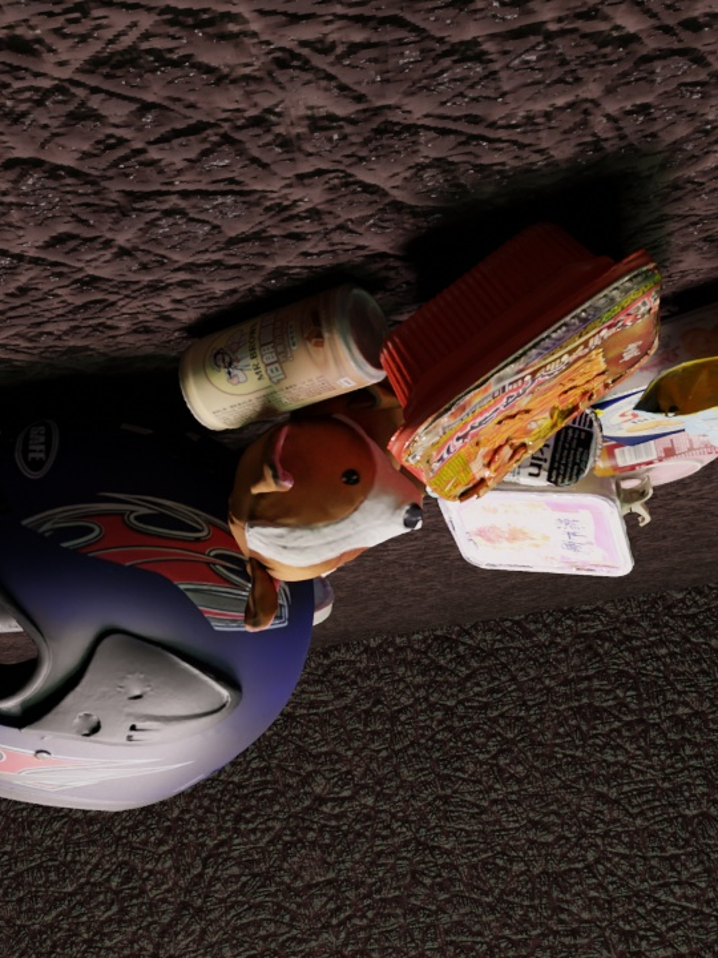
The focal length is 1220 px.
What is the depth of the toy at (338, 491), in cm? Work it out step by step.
Opposite edges: (383, 383), (247, 627)
True size ~ 17.5 cm
Size in pixels = sqrt((383 - 247)**2 + (627 - 383)**2) = 279 px
Distance = focal length * true size / size in pixels = 1220 * 17.5 / 279 = 76.5 cm
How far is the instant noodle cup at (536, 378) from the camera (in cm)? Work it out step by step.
Opposite edges: (396, 458), (644, 250)
True size ~ 18.0 cm
Size in pixels = sqrt((644 - 396)**2 + (458 - 250)**2) = 324 px
Distance = focal length * true size / size in pixels = 1220 * 18.0 / 324 = 67.8 cm
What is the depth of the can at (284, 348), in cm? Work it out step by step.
Opposite edges: (181, 393), (387, 324)
True size ~ 12.6 cm
Size in pixels = sqrt((387 - 181)**2 + (393 - 324)**2) = 217 px
Distance = focal length * true size / size in pixels = 1220 * 12.6 / 217 = 70.8 cm
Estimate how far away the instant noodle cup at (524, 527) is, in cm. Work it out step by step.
Opposite edges: (451, 535), (625, 525)
True size ~ 16.9 cm
Size in pixels = sqrt((625 - 451)**2 + (535 - 525)**2) = 174 px
Distance = focal length * true size / size in pixels = 1220 * 16.9 / 174 = 118.5 cm
